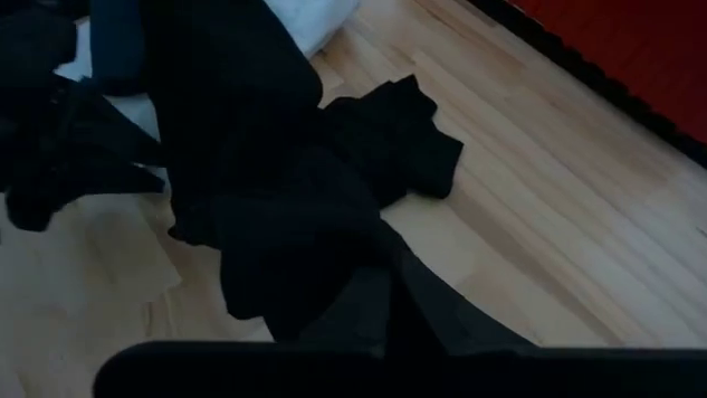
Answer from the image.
camera depth of pixel (164,171): 34 centimeters
pixel (25,74) depth estimate: 19 centimeters
distance from camera to pixel (690,147): 42 centimeters
pixel (474,282) / pixel (690,147) distance: 32 centimeters
deeper object, pixel (474,282) vs pixel (686,134): pixel (686,134)
straight-line distance pixel (25,74) to pixel (686,134): 60 centimeters
pixel (484,97) depth estimate: 45 centimeters
pixel (607,179) observed depth: 40 centimeters
